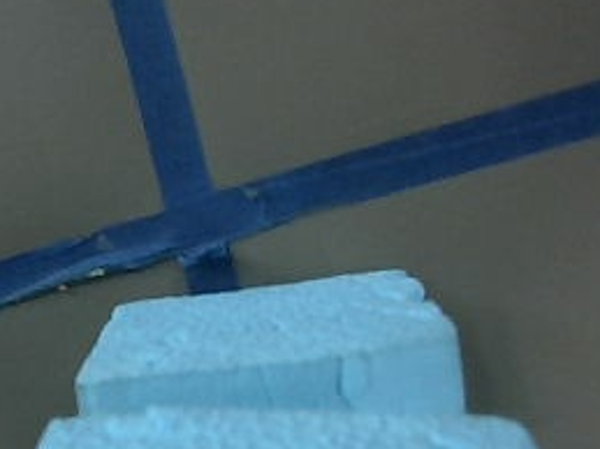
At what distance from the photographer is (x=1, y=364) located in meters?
0.207

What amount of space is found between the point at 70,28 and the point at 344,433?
10.3 centimetres

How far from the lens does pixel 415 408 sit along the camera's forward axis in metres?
0.161

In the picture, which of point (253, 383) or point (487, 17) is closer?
point (253, 383)

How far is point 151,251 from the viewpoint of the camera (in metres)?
0.205

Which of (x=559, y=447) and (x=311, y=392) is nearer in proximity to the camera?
(x=311, y=392)

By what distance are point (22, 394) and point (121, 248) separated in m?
0.036

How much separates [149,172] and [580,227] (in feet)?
0.268

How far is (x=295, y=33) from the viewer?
0.662ft

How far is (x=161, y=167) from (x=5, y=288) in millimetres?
39

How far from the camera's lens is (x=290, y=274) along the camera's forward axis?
0.207m

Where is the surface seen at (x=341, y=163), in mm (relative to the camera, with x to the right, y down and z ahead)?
(8, -11, 205)

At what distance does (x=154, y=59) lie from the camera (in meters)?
0.201

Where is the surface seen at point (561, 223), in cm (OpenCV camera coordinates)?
(4.9, 0.0, 20.7)

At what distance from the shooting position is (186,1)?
7.89 inches

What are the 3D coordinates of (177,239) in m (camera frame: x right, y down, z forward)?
(-0.024, 0.003, 0.205)

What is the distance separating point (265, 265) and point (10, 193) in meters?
0.051

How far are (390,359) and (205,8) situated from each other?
0.079 metres

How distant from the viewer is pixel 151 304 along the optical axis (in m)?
0.191

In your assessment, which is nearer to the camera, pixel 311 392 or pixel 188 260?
pixel 311 392

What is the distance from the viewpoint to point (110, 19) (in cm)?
20.0
